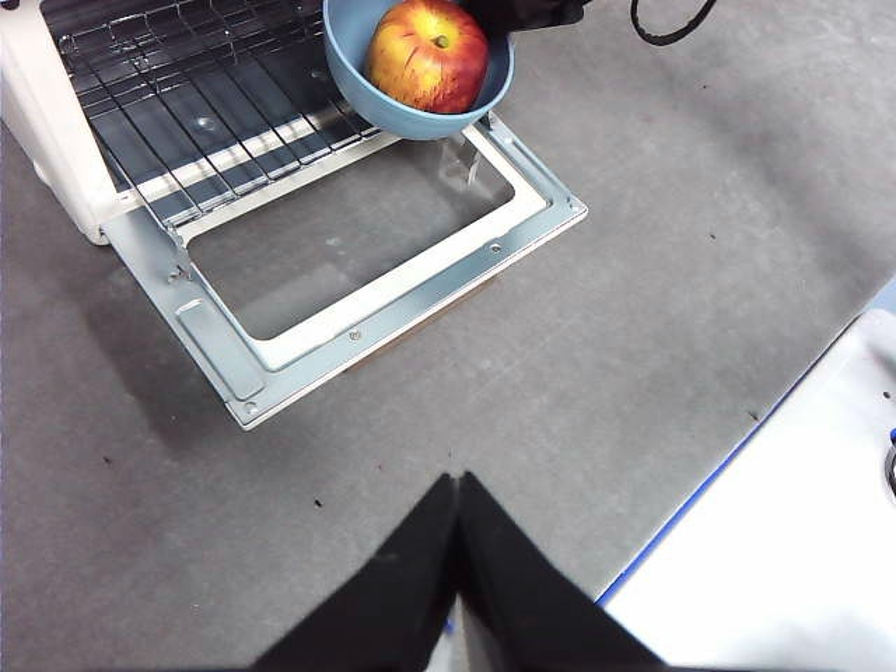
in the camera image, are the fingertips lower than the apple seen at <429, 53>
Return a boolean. true
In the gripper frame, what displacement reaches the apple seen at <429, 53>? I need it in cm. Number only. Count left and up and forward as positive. 2.0, 9.7, 33.6
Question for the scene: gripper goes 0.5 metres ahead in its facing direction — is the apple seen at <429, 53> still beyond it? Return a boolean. false
